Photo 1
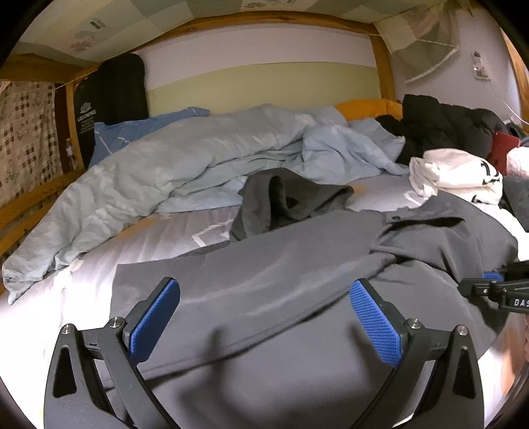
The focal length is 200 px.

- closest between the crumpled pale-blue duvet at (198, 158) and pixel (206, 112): The crumpled pale-blue duvet at (198, 158).
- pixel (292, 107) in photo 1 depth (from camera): 98.7 centimetres.
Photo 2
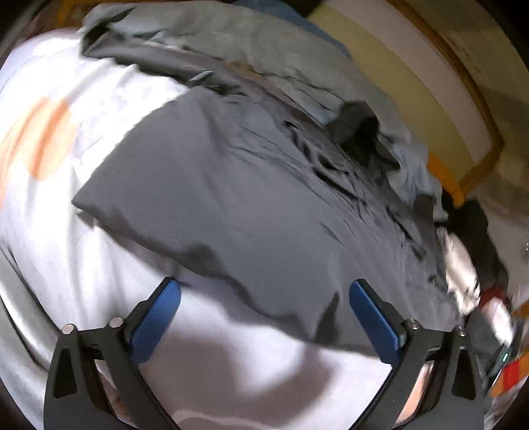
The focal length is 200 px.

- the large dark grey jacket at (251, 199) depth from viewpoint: 12.0 centimetres.
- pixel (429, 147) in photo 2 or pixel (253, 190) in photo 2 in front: Pixel (253, 190) in photo 2.
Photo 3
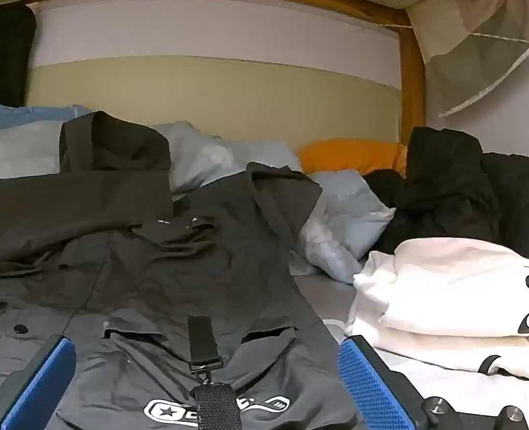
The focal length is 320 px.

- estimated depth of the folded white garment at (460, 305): 25.2 centimetres.
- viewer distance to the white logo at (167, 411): 17.4 centimetres.
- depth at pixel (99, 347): 23.5 centimetres.
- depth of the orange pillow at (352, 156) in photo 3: 94.3 centimetres.
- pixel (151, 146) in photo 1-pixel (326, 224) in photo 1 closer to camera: Pixel (326, 224) in photo 1.
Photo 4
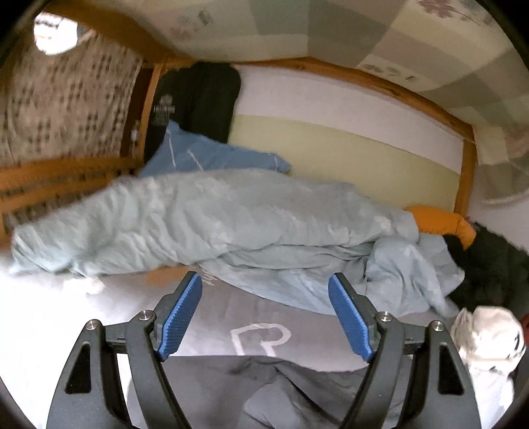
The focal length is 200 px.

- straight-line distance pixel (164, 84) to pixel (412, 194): 152.9 centimetres.
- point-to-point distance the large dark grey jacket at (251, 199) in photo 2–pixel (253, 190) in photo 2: 0.8 centimetres.
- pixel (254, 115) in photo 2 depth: 21.8 centimetres.
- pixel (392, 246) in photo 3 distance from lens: 55.4 centimetres.
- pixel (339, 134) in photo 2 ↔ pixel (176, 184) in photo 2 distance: 44.8 centimetres.
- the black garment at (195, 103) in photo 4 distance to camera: 88.7 centimetres.
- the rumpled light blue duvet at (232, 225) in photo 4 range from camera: 56.9 centimetres.
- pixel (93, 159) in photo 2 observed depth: 9.5 centimetres.
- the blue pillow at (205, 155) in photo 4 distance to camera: 89.0 centimetres.
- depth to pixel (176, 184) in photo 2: 9.5 centimetres.
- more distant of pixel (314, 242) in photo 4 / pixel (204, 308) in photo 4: Pixel (314, 242) in photo 4.
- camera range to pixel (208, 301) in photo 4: 42.9 centimetres.
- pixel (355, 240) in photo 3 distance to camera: 60.1 centimetres.
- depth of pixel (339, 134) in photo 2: 43.2 centimetres.
